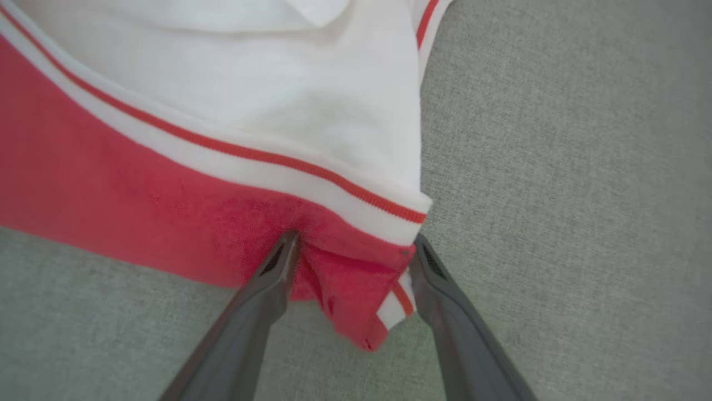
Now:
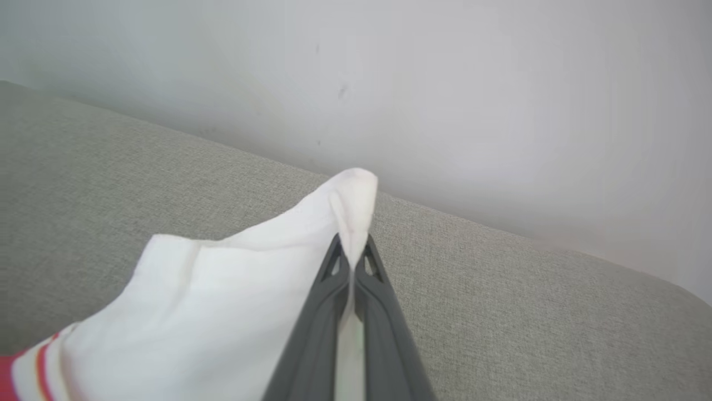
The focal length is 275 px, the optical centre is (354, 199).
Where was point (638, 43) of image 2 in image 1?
out of view
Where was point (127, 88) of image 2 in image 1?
out of view
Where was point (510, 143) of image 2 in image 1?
out of view
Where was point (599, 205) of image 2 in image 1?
out of view
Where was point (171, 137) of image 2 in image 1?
out of view
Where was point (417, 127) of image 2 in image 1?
out of view
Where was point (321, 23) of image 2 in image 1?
out of view
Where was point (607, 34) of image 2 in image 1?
out of view
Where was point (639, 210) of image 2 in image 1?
out of view
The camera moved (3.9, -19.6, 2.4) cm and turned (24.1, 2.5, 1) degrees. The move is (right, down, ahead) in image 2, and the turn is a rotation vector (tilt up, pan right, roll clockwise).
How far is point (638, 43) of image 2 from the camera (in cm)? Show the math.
In image 1: out of view, so can't triangulate
Depth ≈ 20.5 cm
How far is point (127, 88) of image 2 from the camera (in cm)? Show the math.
In image 1: out of view, so can't triangulate
Depth ≈ 43.4 cm
